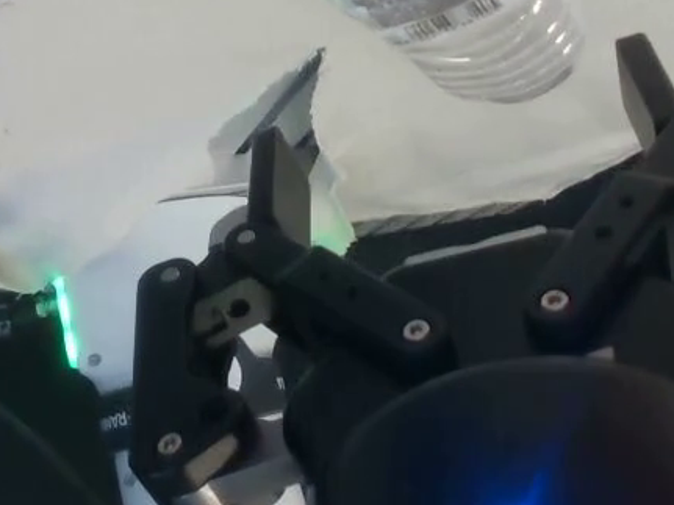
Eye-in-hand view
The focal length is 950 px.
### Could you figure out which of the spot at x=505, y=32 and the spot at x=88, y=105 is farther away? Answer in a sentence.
The spot at x=88, y=105 is the farther one.

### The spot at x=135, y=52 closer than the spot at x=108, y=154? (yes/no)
Yes.

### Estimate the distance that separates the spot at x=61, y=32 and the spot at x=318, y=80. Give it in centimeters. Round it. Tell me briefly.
14 cm

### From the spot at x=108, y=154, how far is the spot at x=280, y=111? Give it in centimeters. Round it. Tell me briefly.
Best guess: 10 cm.

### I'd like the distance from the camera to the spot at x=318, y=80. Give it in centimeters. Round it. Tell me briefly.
About 47 cm from the camera.

